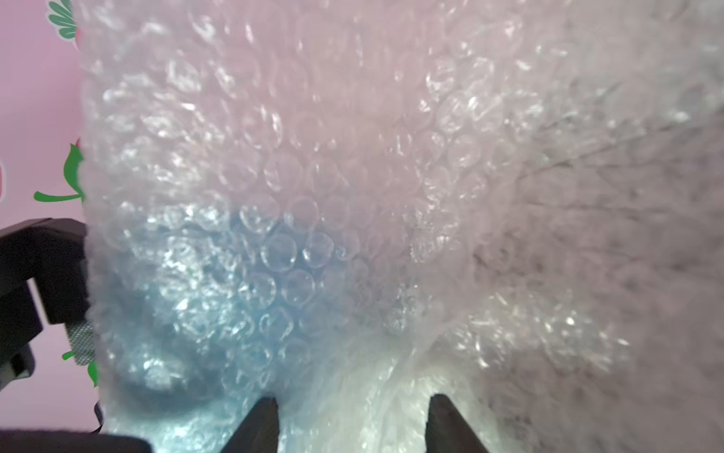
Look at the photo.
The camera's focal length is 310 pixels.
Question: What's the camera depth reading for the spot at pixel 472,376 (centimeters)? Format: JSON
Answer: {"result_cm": 10.2}

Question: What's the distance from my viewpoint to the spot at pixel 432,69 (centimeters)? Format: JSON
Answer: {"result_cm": 8.5}

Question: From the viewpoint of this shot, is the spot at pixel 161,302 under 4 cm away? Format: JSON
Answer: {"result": false}

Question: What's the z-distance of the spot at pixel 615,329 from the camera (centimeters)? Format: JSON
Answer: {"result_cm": 8.0}

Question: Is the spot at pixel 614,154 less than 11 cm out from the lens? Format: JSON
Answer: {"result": true}

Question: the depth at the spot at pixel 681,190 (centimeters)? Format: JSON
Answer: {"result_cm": 7.3}

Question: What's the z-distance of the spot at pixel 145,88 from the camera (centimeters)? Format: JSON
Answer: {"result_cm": 7.0}

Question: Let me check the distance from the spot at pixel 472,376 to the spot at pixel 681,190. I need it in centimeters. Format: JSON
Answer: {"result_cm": 7.0}

